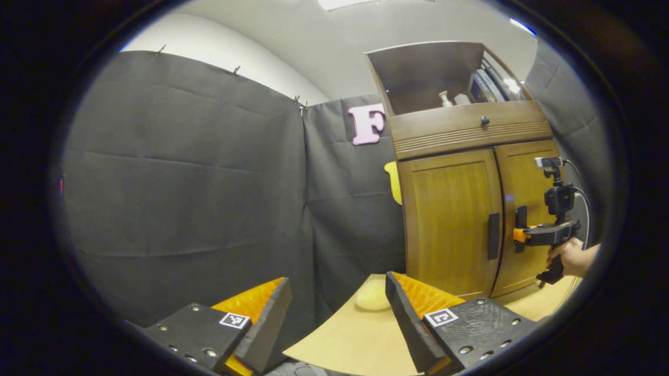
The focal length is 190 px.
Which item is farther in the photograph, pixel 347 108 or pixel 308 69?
pixel 308 69

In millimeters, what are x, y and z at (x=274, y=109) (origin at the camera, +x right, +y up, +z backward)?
(-445, 664, -1218)

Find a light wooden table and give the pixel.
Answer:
(347, 339)

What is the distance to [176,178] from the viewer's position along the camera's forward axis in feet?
2.049

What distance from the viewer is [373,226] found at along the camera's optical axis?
1.103 m

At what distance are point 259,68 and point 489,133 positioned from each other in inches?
87.48

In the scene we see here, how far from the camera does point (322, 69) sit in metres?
2.285

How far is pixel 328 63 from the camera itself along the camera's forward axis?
7.043 feet

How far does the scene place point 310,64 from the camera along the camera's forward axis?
2175mm

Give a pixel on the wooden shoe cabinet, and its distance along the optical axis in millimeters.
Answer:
[457,131], 400 millimeters

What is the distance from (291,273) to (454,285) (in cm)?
93.4

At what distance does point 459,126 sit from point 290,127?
1.201 meters

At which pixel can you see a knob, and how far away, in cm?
[484,121], 35.4 cm

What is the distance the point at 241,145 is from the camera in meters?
0.952

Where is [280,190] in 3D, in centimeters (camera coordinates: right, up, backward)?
(-33.9, -1.7, -112.1)

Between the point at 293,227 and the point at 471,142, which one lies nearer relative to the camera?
the point at 471,142

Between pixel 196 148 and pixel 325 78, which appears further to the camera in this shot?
pixel 325 78

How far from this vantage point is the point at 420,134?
1.481 ft

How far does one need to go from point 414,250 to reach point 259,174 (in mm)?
923

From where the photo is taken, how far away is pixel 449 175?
0.410 m
